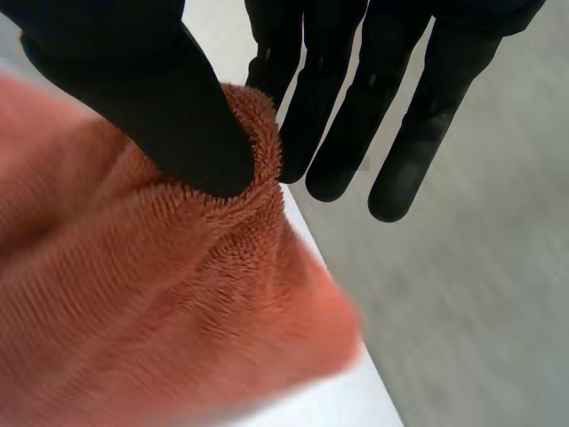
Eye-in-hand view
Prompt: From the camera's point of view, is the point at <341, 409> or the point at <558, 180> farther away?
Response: The point at <558, 180>.

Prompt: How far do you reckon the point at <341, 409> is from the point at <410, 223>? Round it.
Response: 14 in.

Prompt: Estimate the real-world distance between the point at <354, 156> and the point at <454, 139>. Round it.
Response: 22 in.

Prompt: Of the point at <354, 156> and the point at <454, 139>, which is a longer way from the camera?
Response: The point at <454, 139>.

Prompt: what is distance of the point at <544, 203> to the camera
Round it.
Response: 21 in.

